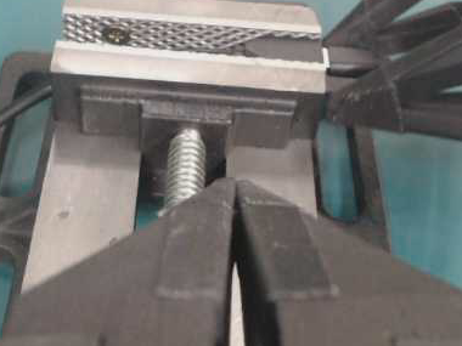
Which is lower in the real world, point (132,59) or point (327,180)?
point (327,180)
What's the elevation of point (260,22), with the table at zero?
5.5 cm
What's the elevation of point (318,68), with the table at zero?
5.6 cm
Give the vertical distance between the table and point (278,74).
5.5 cm
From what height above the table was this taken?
25.4 cm
